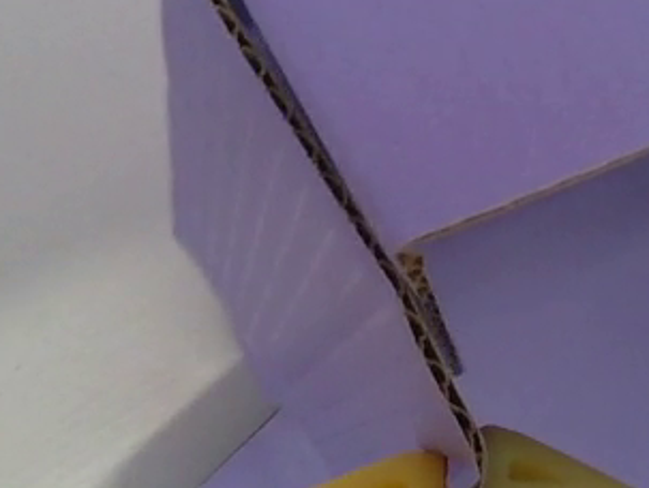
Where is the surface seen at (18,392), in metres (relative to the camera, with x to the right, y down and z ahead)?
(-0.061, 0.030, 0.183)

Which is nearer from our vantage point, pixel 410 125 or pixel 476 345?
pixel 410 125

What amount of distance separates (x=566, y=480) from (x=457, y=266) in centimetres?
13.2

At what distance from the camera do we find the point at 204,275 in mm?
193

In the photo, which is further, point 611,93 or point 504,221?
point 504,221

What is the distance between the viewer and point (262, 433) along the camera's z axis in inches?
7.60

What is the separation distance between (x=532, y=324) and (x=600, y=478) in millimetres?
138

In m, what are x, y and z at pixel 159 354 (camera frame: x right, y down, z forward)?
(-0.035, 0.023, 0.190)

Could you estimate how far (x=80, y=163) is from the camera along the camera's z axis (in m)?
0.189

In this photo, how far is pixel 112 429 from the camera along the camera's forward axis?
0.611ft

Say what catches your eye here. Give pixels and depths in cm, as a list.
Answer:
- paper box (622,26): 8.0 cm

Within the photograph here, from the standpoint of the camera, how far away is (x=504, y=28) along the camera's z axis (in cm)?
7.9

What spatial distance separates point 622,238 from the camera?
0.732 feet

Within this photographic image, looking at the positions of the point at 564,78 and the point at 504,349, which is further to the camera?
the point at 504,349

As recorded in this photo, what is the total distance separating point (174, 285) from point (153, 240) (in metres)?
0.011

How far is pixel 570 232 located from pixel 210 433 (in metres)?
0.104

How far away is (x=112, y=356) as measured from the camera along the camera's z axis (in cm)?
18.7

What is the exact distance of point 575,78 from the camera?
0.078 meters
